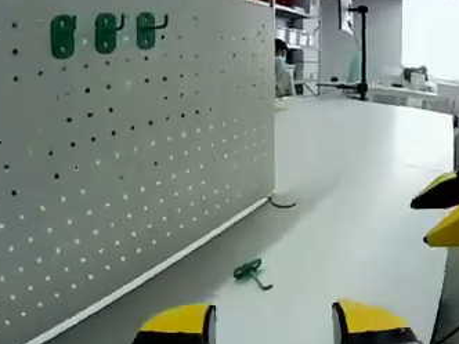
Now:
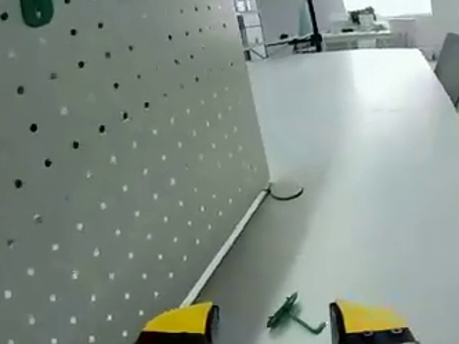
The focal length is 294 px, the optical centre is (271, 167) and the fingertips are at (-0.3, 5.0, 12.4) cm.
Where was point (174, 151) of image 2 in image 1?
[194, 151]
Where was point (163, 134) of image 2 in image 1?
[189, 138]
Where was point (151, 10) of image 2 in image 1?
[212, 52]
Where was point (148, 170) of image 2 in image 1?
[173, 158]
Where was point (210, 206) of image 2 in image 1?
[211, 198]
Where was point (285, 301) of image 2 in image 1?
[249, 262]
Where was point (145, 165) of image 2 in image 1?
[171, 154]
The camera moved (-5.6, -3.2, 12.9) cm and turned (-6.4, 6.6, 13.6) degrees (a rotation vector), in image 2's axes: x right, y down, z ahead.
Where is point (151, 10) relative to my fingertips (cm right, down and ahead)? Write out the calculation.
Match in image 1: (212, 52)
Lens distortion: too large to triangulate
Depth by eye ~ 22.1 cm
Right of the camera ~ -10.8 cm
Down from the camera ~ -14.2 cm
Offset = (right, down, depth) - fingertips = (-10.8, -14.2, 22.1) - (-0.3, 5.0, 12.4) = (-10.5, -19.2, 9.7) cm
Would closing now pinch that exact spot? no
